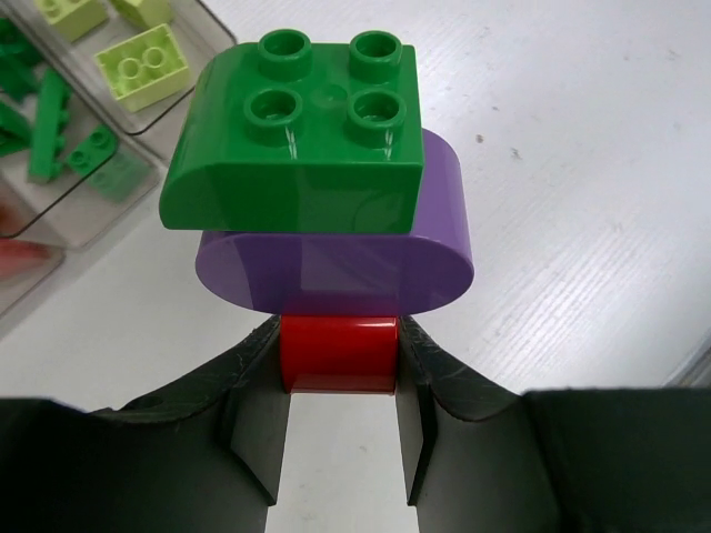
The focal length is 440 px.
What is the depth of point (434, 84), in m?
0.29
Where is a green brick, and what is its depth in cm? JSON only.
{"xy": [302, 136], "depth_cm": 7.0}
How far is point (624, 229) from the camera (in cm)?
29.8
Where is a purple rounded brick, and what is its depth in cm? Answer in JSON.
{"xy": [413, 272], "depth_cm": 9.5}
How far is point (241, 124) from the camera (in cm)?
7.1
